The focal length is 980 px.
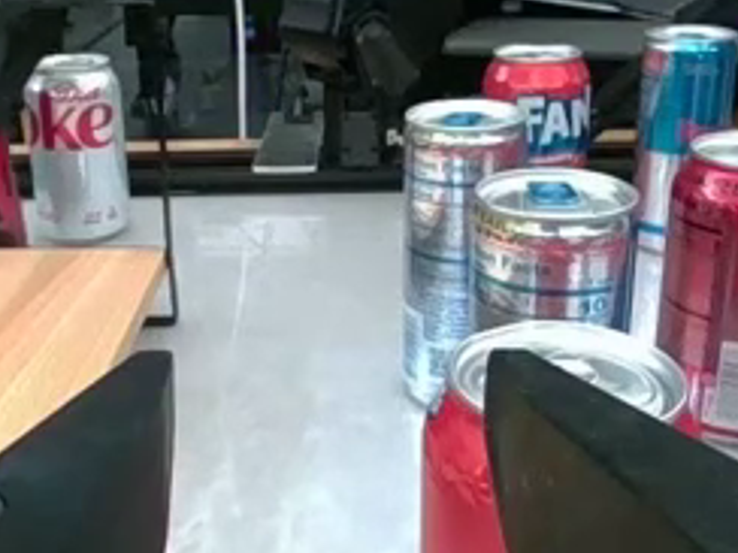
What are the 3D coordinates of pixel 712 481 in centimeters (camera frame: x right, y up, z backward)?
(2.5, -1.5, -7.7)

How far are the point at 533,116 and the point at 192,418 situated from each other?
0.291 meters

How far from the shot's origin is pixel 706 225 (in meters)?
0.402

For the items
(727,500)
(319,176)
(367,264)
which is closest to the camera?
(727,500)

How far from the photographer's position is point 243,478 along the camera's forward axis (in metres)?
0.407

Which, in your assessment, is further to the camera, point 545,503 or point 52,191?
point 52,191

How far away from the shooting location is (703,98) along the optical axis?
598 millimetres

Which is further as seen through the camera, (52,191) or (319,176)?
(319,176)

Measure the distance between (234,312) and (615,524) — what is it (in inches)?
18.97

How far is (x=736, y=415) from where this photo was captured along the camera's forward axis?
1.405 feet

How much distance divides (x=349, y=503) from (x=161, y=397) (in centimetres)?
31.3

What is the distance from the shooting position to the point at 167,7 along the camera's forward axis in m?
1.138

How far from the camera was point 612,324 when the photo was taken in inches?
12.89

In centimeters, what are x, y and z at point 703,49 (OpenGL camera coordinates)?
(19.1, 13.3, -59.1)

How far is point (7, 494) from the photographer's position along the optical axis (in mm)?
69

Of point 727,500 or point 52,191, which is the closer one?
point 727,500

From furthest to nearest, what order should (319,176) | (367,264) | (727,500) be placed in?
(319,176), (367,264), (727,500)

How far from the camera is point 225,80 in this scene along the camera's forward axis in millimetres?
1166

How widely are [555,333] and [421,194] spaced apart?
19.8cm

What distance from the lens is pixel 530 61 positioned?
605 mm

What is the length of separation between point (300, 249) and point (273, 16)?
0.549m

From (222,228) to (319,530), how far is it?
33.6 centimetres

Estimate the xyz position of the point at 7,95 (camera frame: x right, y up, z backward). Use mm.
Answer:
(-214, 107, -550)
